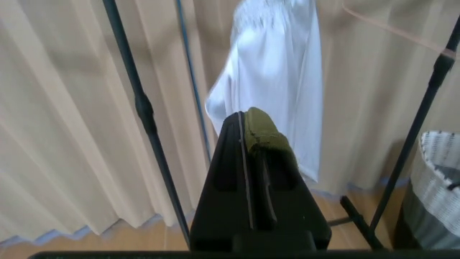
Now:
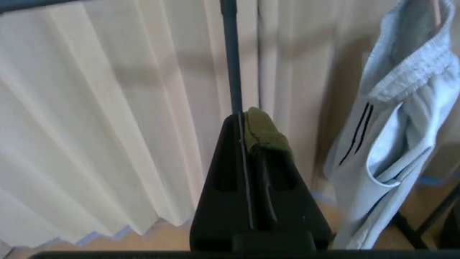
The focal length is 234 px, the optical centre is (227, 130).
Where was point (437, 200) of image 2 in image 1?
[397, 199]
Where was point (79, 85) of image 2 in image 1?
[16, 68]
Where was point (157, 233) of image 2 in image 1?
[116, 233]
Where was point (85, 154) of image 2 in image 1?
[29, 139]
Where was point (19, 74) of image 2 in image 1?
out of view
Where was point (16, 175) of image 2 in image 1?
out of view
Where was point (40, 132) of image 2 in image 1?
out of view
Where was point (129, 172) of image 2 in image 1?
[78, 162]
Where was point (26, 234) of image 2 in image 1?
out of view
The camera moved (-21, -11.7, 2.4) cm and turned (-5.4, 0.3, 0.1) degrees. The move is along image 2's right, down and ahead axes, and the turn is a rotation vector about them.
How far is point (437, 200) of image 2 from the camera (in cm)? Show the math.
In image 1: (397, 199)
Lens distortion: small
Corrected for the turn = (397, 199) rotated by (5.4, -0.3, -0.1) degrees = (391, 175)
Parallax in x = 391 − 437 = -46 px
Pixels from centre = 391 − 227 = 164 px
Depth = (focal length × move right − pixels from centre × move ahead) / parallax = (234 × (-21) − 164 × 2.4) / (-46) = (-4914 − 393.6) / (-46) = -5307.6 / (-46) = 115.4 cm
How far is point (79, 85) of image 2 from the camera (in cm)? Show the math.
In image 1: (16, 68)
Lens distortion: small
Corrected for the turn = (16, 68) rotated by (5.4, -0.3, -0.1) degrees = (7, 44)
Parallax in x = 7 − 79 = -72 px
Pixels from centre = 7 − 227 = -220 px
Depth = (focal length × move right − pixels from centre × move ahead) / parallax = (234 × (-21) − (-220) × 2.4) / (-72) = (-4914 − (-528)) / (-72) = -4386 / (-72) = 60.9 cm
